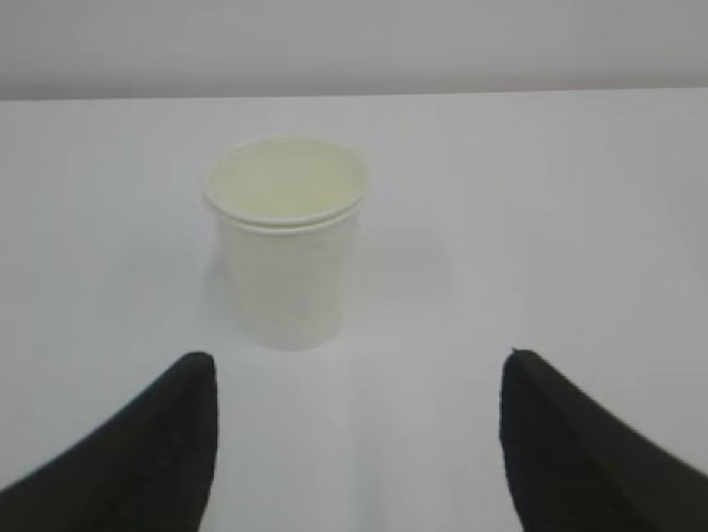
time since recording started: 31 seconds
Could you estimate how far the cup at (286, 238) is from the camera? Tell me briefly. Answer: Depth: 24.6 cm.
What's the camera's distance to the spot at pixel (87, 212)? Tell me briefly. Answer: Somewhere near 38.6 cm.
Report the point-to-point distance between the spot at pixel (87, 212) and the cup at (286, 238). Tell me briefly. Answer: The distance is about 20.1 cm.
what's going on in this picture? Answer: a pale cup-shaped object sits on a plain light grey surface, with two dark gripper fingers poking in from the bottom.
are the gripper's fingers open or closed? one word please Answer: open
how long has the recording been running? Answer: it's been running for 31 seconds.
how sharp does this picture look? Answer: a bit soft and blurry
